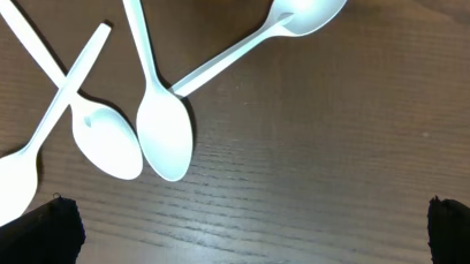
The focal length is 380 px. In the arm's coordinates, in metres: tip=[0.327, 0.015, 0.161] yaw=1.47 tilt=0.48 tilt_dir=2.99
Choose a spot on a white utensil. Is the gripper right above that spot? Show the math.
White utensil: at (2, 191)
Spot straight below the gripper: (242, 141)
Error right in the picture ≈ -0.165 m
Error up in the picture ≈ -0.036 m
Picture right, in the arm's axes = (cos(yaw), sin(yaw)) = (cos(1.47), sin(1.47)) = (0.101, 0.995)
Picture up, in the arm's axes = (-sin(yaw), cos(yaw)) = (-0.995, 0.101)
Move = error right × picture right + error up × picture up = -0.165 × (0.101, 0.995) + (-0.036) × (-0.995, 0.101) = (0.019, -0.168) m
Goal = tip + move = (0.327, 0.015) + (0.019, -0.168) = (0.346, -0.153) m
Length of the move = √(0.019² + (-0.168)²) = 0.169 m
Lined up (within 0.02 m)? 0.169 ≥ 0.02, so no
